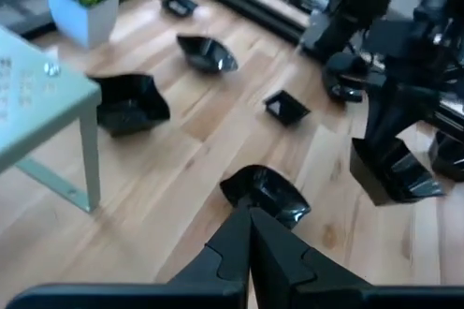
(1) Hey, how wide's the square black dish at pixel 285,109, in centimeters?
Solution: 6.0
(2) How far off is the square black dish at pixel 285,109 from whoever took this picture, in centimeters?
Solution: 47.9
